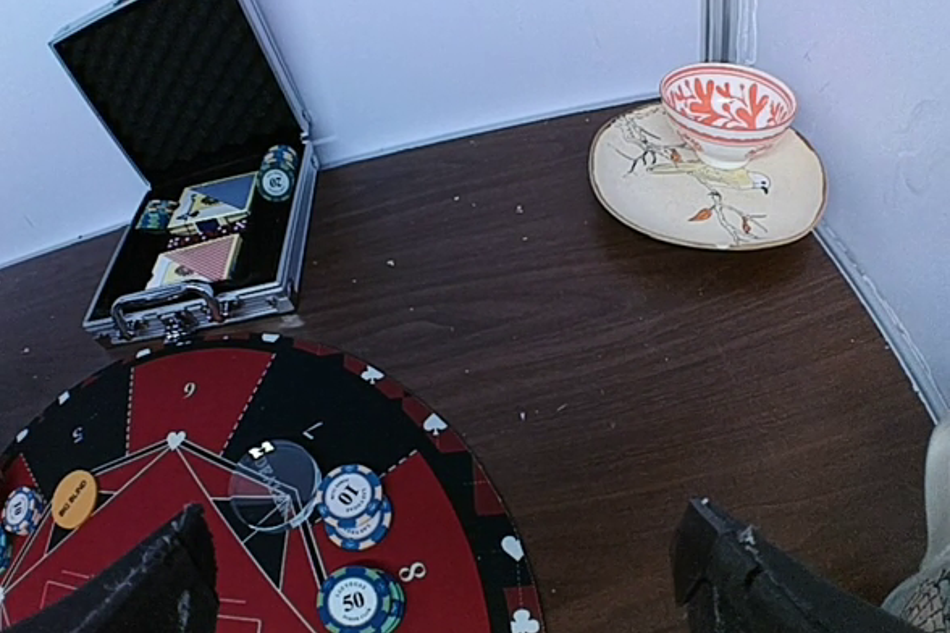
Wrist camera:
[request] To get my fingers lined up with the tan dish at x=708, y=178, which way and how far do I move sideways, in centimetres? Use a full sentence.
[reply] The sideways correction needed to align the end effector with the tan dish at x=708, y=178 is 21.3 centimetres to the right.
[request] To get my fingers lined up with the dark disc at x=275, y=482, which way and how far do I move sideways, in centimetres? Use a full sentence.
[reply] The sideways correction needed to align the end effector with the dark disc at x=275, y=482 is 10.2 centimetres to the left.
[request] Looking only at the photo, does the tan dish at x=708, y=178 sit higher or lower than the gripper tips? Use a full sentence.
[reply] The tan dish at x=708, y=178 is higher in the photo.
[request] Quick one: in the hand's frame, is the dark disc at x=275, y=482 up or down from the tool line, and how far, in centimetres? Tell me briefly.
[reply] Go 16.1 centimetres down.
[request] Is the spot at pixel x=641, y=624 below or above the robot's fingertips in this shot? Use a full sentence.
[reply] In the shot, the spot at pixel x=641, y=624 is below the robot's fingertips.
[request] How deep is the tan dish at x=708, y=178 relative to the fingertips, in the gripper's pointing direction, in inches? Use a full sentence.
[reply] The fingertips would come level with the tan dish at x=708, y=178 after a forward move of 13.1 inches.
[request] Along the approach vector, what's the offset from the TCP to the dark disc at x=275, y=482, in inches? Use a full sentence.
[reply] Only counting the approach direction, the dark disc at x=275, y=482 is forward of the fingertip plane by 6.3 inches.
